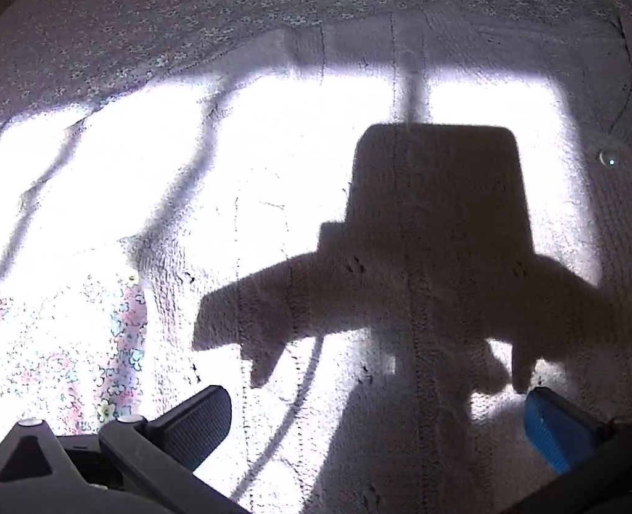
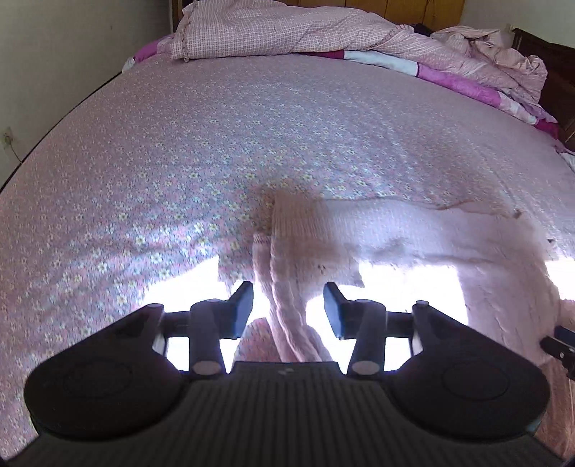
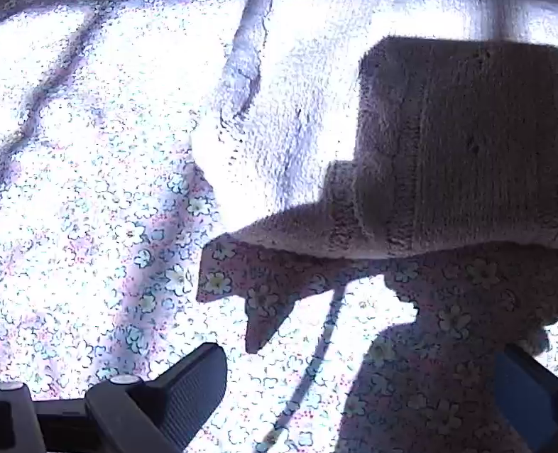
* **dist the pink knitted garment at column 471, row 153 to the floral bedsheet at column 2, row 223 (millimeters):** 228
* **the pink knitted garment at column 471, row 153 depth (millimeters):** 189
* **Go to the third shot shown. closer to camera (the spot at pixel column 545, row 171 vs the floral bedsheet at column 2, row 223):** spot at pixel column 545, row 171
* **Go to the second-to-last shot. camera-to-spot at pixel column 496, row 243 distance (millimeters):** 300
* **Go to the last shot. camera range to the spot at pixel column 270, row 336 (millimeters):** 199
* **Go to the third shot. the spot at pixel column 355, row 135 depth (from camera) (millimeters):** 200
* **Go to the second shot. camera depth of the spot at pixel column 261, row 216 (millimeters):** 293
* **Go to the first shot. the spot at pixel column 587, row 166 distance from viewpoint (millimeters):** 206
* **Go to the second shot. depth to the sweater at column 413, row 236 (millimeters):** 292
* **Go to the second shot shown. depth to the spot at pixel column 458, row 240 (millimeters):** 298
